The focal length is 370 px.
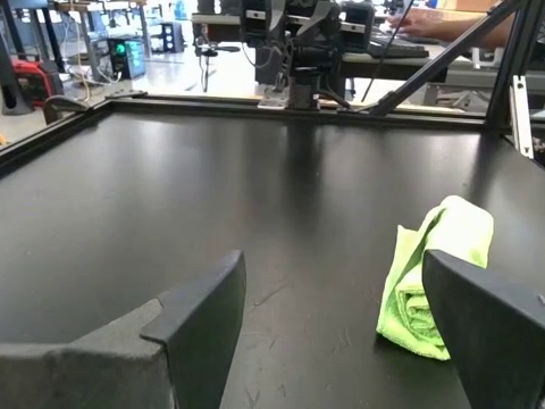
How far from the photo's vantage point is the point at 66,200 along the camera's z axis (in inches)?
17.21

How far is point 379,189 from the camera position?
1.588 feet

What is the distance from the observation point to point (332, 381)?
0.23 meters

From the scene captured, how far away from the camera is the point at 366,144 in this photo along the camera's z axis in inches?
25.24

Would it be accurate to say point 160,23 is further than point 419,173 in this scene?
Yes

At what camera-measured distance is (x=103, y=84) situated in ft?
11.98

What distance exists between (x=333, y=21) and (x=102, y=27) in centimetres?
403.2

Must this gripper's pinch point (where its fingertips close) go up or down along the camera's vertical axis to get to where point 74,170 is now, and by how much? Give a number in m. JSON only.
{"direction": "up", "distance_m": 0.065}

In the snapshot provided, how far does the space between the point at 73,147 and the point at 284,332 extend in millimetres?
493

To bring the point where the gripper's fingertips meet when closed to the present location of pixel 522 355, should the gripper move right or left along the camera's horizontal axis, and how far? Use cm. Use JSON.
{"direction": "right", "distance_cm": 2.7}

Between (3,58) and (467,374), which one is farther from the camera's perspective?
(3,58)

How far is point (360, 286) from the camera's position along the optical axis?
310mm

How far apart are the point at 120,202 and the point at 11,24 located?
3328 millimetres

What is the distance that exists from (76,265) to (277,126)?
47.8 cm

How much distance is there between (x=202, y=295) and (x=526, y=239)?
420 mm

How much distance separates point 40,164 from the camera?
1.741ft

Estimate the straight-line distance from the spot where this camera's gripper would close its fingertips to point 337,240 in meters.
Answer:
0.27

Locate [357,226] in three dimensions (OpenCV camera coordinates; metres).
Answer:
(0.093, 0.024, 0.396)

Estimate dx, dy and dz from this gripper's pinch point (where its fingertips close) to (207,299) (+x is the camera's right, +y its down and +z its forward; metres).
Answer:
(-0.031, -0.001, -0.032)

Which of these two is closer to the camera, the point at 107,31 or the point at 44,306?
the point at 44,306

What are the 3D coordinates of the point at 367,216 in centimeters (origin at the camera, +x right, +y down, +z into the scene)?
(11.0, 1.4, 41.7)

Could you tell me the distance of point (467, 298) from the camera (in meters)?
0.08

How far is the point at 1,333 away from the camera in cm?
26.4

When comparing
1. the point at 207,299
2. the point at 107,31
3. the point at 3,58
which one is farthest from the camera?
the point at 107,31

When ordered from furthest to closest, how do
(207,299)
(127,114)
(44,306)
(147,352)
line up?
(127,114), (44,306), (207,299), (147,352)

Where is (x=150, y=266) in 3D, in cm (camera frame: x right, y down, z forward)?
(-10.7, 5.5, 33.2)

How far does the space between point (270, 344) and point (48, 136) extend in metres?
0.54
